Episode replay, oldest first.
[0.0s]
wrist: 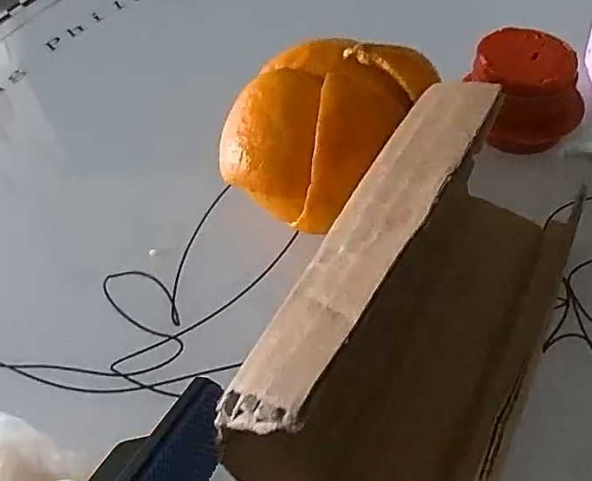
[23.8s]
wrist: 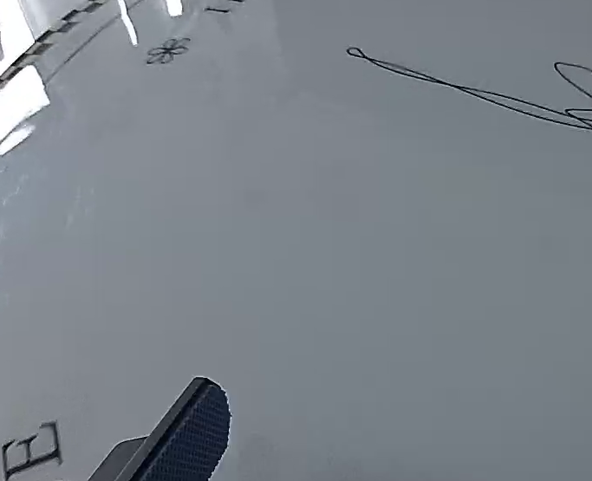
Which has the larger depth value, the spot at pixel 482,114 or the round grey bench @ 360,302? The spot at pixel 482,114.
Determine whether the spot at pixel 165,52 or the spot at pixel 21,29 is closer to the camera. The spot at pixel 165,52.
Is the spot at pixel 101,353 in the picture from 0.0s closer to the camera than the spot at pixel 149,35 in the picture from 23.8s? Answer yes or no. Yes.
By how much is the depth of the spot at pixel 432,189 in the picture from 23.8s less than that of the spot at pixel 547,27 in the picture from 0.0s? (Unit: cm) 5.7 cm.
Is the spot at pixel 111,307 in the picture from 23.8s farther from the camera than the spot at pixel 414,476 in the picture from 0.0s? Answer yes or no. Yes.
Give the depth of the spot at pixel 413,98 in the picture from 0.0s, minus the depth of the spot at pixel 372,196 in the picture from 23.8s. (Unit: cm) -2.1 cm.
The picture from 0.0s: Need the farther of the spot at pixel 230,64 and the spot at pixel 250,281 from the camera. The spot at pixel 230,64.
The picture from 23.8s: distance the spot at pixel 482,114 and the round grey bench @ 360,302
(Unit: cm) 8.3 cm.
